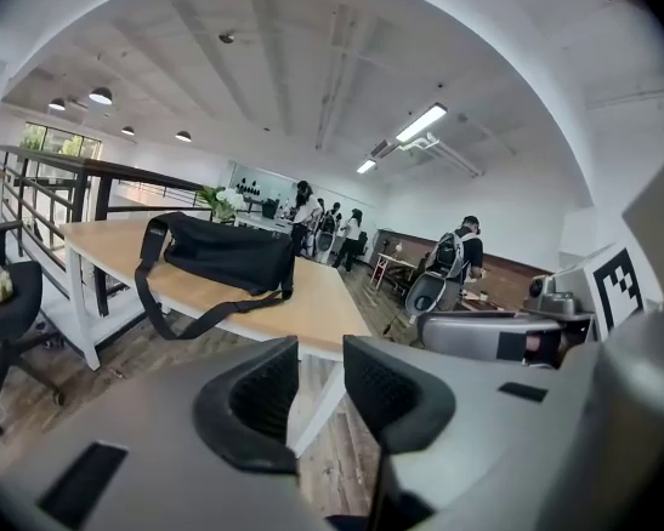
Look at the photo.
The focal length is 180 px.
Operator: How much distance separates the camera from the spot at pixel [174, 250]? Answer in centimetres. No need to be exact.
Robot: approx. 45 cm
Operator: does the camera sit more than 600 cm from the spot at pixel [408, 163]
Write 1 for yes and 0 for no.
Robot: 0
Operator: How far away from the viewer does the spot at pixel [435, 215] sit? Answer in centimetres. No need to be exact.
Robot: approx. 361 cm
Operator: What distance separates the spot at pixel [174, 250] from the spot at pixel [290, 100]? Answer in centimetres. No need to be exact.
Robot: approx. 470 cm
